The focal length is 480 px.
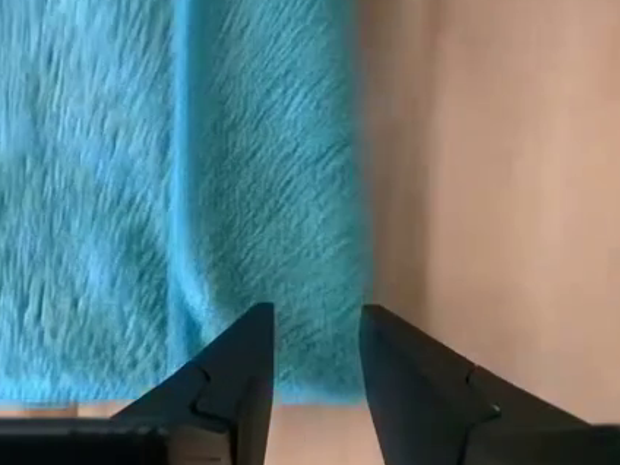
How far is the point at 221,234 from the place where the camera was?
0.120m

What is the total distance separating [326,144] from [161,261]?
52 mm

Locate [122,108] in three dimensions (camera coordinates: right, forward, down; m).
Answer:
(-0.048, 0.120, -0.032)

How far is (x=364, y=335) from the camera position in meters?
0.101

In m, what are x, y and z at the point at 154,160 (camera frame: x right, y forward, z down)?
(-0.040, 0.120, -0.019)

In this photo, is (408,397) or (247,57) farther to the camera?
(247,57)

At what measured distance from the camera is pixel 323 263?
12.3 cm

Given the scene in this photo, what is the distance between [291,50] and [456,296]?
0.079 meters

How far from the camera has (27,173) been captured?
4.69 inches

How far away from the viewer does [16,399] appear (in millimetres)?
117

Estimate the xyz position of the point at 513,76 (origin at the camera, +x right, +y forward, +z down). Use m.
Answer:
(0.056, 0.134, -0.043)

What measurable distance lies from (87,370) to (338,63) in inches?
4.04

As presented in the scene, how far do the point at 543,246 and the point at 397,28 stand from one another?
73 millimetres

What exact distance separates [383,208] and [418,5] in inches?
2.28

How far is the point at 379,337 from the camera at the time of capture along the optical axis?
9.1cm

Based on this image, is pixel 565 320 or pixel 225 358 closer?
pixel 225 358

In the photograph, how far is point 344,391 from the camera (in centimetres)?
12.3

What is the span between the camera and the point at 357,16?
5.30 inches

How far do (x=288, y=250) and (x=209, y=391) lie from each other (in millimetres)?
63

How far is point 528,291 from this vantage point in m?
0.132

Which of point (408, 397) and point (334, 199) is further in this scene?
point (334, 199)
